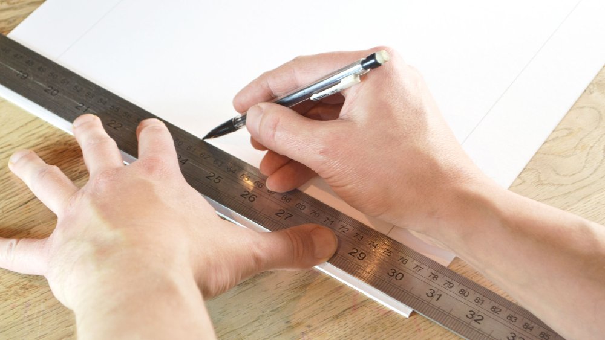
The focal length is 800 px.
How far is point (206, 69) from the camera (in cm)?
60.6
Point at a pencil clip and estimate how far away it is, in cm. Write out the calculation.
Pixel: (337, 87)
Edge pixels: (311, 99), (360, 75)
Apparent size = √((360 − 311)² + (99 − 75)²) = 55 px
True size ≈ 3.4 cm
Distance from the camera = focal length × true size ÷ apparent size = 800 × 3.4 ÷ 55 = 49.5 cm
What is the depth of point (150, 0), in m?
0.64
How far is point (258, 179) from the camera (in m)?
0.56
